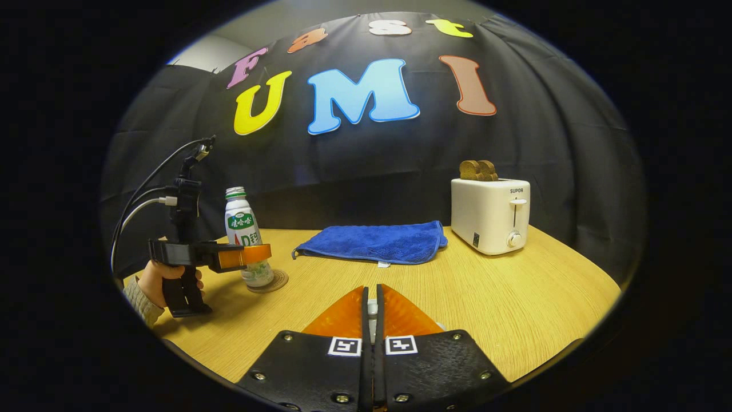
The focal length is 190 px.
sensor-to-pixel 277,184 distance: 62.4 cm
white toaster pixel: 491,214
camera-to-coaster distance: 28.1 cm
